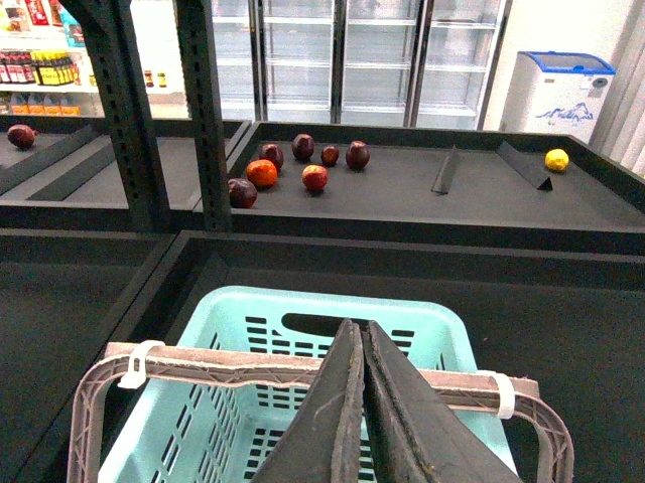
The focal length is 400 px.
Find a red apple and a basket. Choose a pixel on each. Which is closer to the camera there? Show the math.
Red apple: at (314, 175), depth: about 118.8 cm
Basket: at (186, 432), depth: about 36.7 cm
Comparison: 36.7 < 118.8
Answer: basket
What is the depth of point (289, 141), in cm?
157.4
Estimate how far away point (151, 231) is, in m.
0.84
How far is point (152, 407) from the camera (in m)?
0.32
